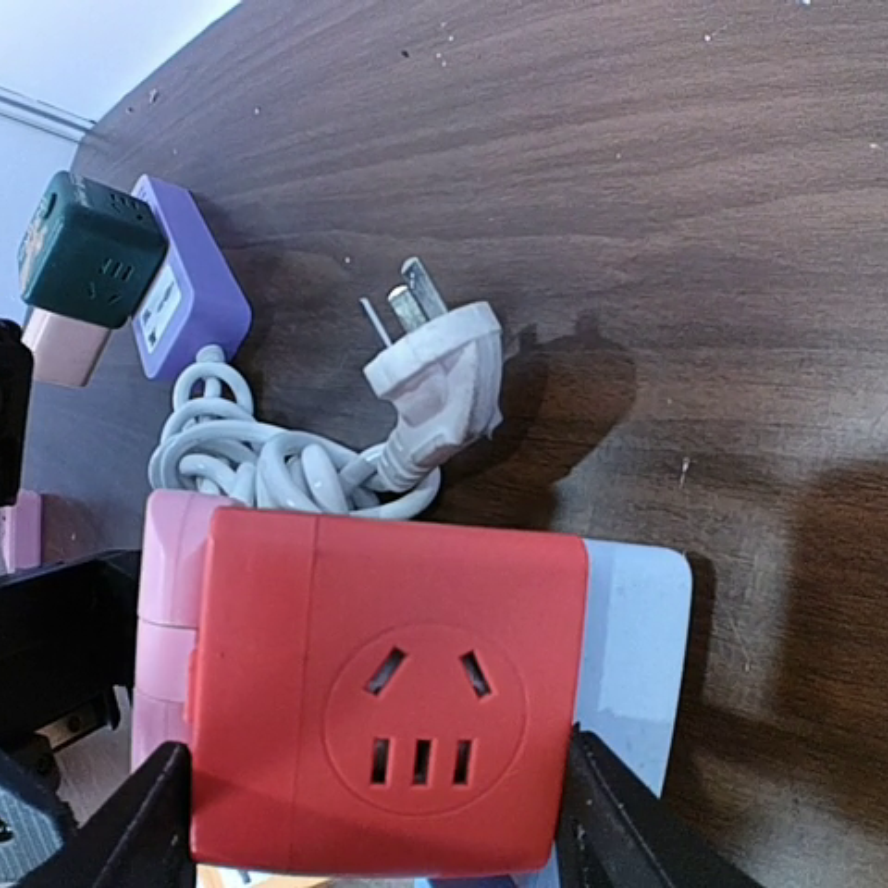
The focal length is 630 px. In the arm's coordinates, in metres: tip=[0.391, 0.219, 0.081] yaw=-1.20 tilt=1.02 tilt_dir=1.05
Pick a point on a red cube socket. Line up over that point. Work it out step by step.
Red cube socket: pixel (385, 666)
Going straight down, the gripper lands at: (375, 776)
Gap right in the picture ~ 0.009 m
Gap up in the picture ~ 0.019 m
Picture right, in the arm's axes = (cos(yaw), sin(yaw)) = (cos(-1.20), sin(-1.20)) = (0.362, -0.932)
Picture up, in the arm's axes = (-sin(yaw), cos(yaw)) = (0.932, 0.362)
Move = gap right * picture right + gap up * picture up = 0.009 * (0.362, -0.932) + 0.019 * (0.932, 0.362) = (0.021, -0.002) m
Target = tip + move = (0.391, 0.219) + (0.021, -0.002) = (0.412, 0.217) m
Distance to move = sqrt(0.021**2 + (-0.002)**2) = 0.021 m
Lined up before moving (within 0.02 m)? 0.021 >= 0.02, so no
